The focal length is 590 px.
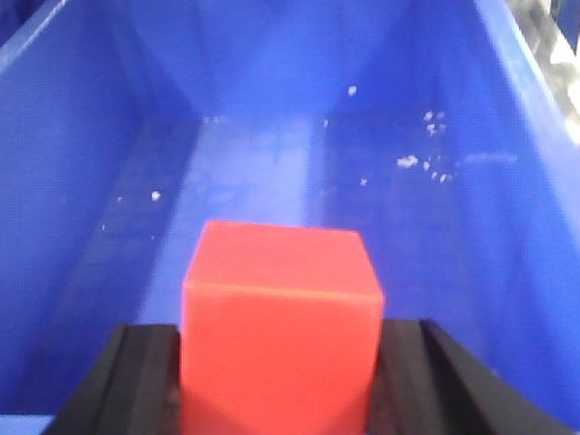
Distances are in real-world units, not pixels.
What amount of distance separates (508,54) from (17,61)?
32.7 cm

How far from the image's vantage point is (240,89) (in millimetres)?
606

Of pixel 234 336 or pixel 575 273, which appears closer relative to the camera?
pixel 234 336

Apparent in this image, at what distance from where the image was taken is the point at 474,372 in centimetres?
9.1

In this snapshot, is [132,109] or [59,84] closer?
[59,84]

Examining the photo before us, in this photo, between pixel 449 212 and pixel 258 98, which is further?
pixel 258 98

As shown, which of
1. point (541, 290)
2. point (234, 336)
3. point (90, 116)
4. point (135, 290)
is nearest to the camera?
point (234, 336)

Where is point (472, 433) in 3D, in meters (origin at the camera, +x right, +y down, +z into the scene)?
(0.024, 0.029, 0.081)

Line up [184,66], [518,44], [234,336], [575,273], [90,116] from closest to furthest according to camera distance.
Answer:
[234,336] < [575,273] < [518,44] < [90,116] < [184,66]

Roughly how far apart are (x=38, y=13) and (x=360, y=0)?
277mm

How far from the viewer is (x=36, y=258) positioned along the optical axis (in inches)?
16.85

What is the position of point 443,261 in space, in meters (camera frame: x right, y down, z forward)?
(0.115, 0.033, 0.452)

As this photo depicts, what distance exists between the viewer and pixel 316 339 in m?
0.103

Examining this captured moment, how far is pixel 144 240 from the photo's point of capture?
501mm

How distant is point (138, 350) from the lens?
0.102 metres

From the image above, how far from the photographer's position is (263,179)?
0.546 m

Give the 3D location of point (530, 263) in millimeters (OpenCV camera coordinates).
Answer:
(117, 22, 296)

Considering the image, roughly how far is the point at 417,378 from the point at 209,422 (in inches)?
1.55

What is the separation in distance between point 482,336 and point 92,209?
33.1 centimetres

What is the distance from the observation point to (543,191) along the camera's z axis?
27.2 cm

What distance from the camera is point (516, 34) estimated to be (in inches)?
14.10

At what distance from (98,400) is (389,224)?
1.356ft

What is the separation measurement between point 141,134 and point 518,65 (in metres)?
0.403
